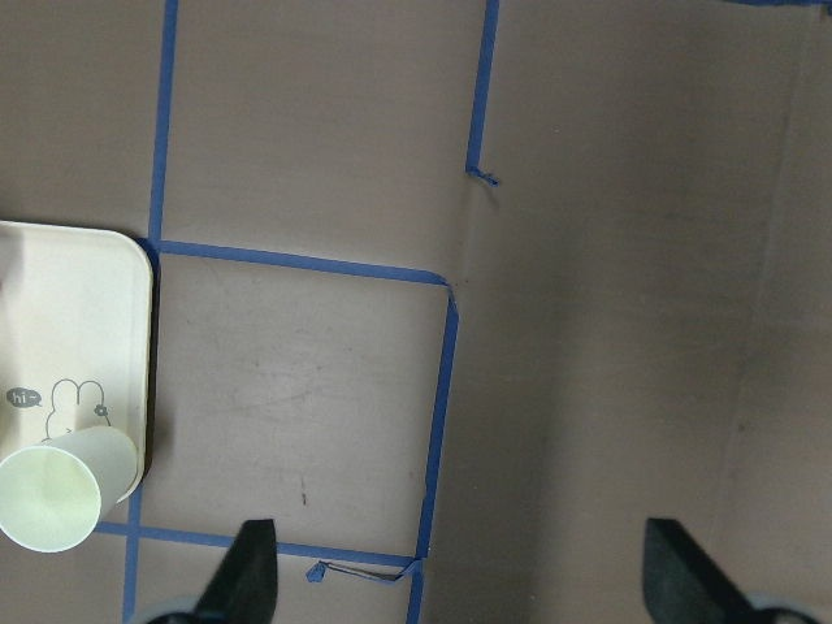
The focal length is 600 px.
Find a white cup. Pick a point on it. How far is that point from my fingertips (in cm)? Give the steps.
Where the fingertips would meet: pixel (466, 530), depth ≈ 16.0 cm
White cup: pixel (61, 484), depth ≈ 47.6 cm
Forward = object depth - fingertip depth = 47.6 - 16.0 = 31.6 cm
Right of the fingertips ≈ -29.5 cm
Down from the fingertips ≈ 7.7 cm
Straight-line distance = sqrt(forward^2 + right^2 + down^2) = sqrt(31.6^2 + (-29.5)^2 + 7.7^2) = 43.9 cm
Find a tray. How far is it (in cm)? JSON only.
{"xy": [76, 286], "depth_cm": 47.6}
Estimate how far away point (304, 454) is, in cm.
49.3
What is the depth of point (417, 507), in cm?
49.7
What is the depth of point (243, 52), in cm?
45.6
